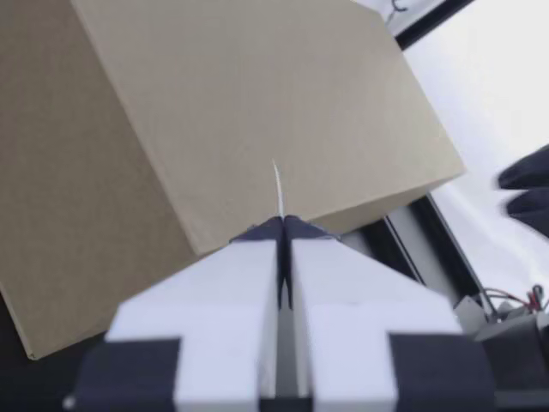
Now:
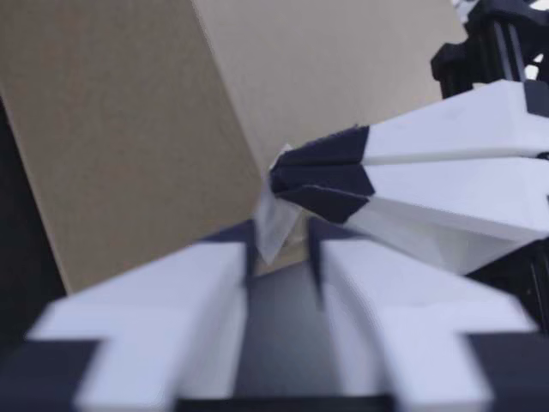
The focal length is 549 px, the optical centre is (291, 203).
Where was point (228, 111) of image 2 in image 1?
[134, 141]
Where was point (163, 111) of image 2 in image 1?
[80, 145]
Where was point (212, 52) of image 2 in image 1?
[116, 90]
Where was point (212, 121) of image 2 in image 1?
[121, 151]
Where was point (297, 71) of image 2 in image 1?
[205, 98]
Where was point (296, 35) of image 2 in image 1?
[204, 65]
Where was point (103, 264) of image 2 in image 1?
[42, 290]
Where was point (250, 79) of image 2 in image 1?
[156, 110]
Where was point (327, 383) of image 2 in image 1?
[281, 385]
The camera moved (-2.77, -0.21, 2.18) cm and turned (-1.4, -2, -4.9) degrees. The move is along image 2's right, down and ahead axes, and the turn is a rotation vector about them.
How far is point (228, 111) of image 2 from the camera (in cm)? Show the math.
Match in image 1: (134, 141)
Lens distortion: small
Corrected for the turn = (134, 141) rotated by (1.4, 2, 4.9) degrees = (160, 116)
Shift in x = 160 - 228 = -68 px
Pixels from centre = 160 - 291 = -131 px
Depth = (focal length · move right - pixels from centre · move ahead) / shift = (549 · (-2.77) - (-131) · 2.18) / (-68) = (-1520.73 - (-285.58)) / (-68) = -1235.15 / (-68) = 18.2 cm
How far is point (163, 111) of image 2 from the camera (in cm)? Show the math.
Match in image 1: (80, 145)
Lens distortion: small
Corrected for the turn = (80, 145) rotated by (1.4, 2, 4.9) degrees = (107, 115)
Shift in x = 107 - 163 = -56 px
Pixels from centre = 107 - 291 = -184 px
Depth = (focal length · move right - pixels from centre · move ahead) / shift = (549 · (-2.77) - (-184) · 2.18) / (-56) = (-1520.73 - (-401.12)) / (-56) = -1119.61 / (-56) = 20.0 cm
